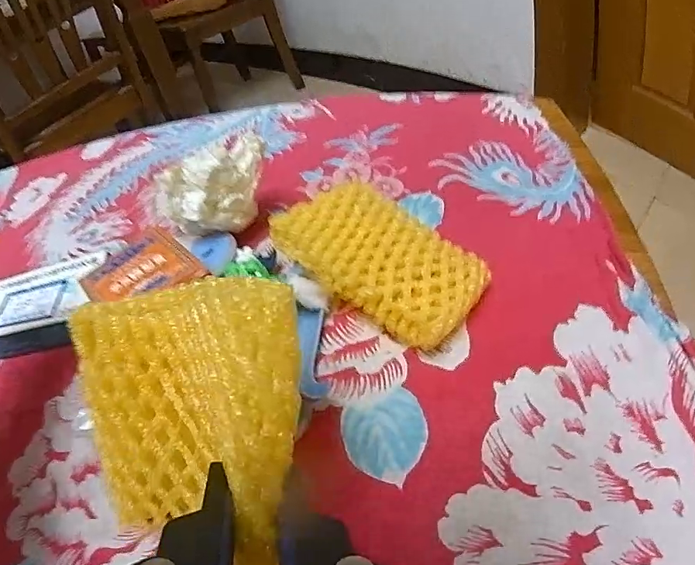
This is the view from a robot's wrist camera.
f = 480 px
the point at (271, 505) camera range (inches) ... 3.9
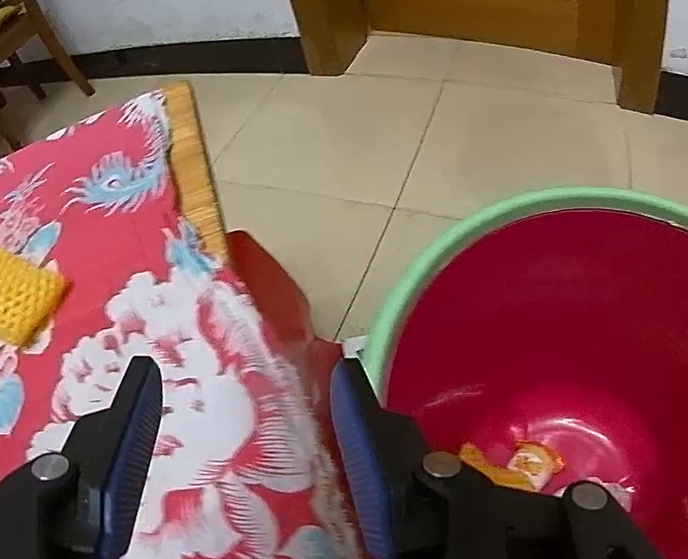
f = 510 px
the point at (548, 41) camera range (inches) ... 49.7
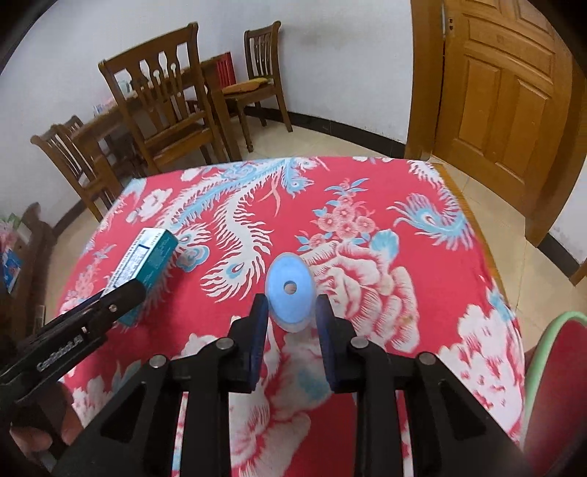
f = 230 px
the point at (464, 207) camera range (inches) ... 8.3
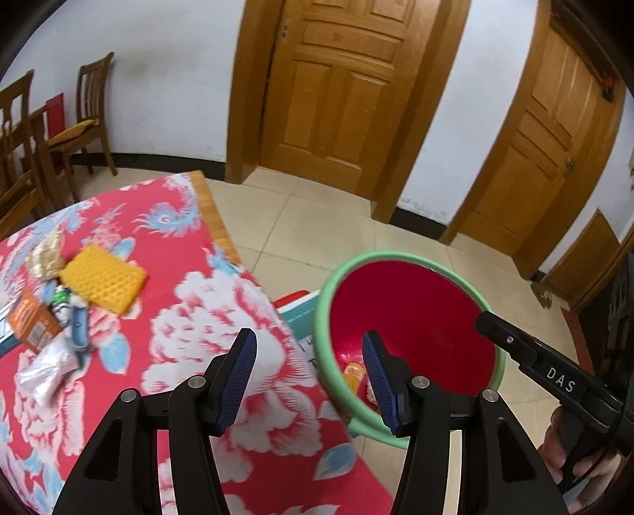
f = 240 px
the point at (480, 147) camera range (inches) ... 35.4
